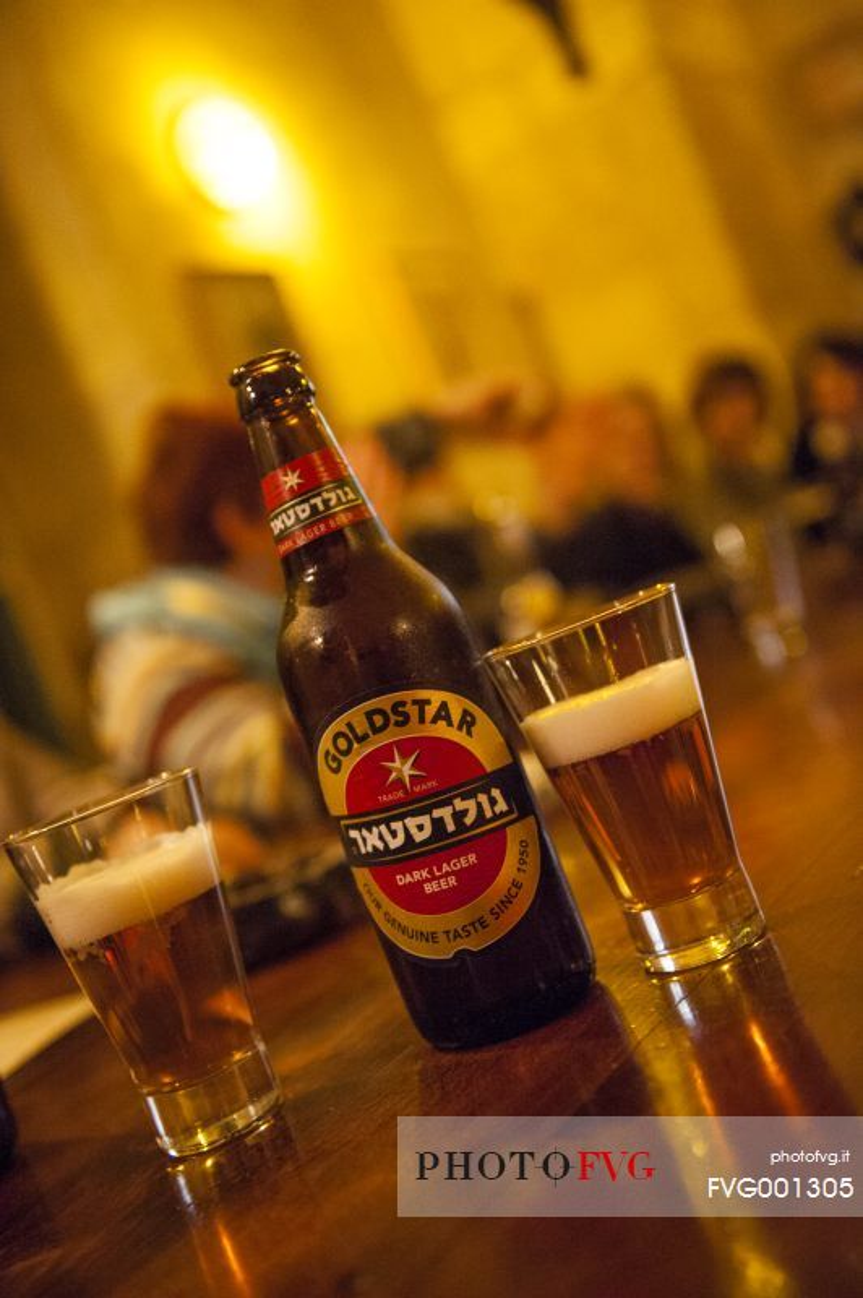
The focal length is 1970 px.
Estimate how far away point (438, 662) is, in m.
0.711
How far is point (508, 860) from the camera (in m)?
0.704
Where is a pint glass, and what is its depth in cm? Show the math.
Pixel: (638, 773)
Edge pixels: (579, 623), (709, 958)
Apparent size = √((709 - 579)² + (958 - 623)²) = 359 px
Real size ≈ 12.8 cm
Distance from the camera = focal length · real size / apparent size = 1970 · 12.8 / 359 = 70.2 cm
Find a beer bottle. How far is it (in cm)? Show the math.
Pixel: (411, 745)
Edge pixels: (260, 361), (518, 1027)
Apparent size = √((518 - 260)² + (1027 - 361)²) = 714 px
Real size ≈ 25.9 cm
Distance from the camera = focal length · real size / apparent size = 1970 · 25.9 / 714 = 71.5 cm
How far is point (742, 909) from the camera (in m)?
0.701
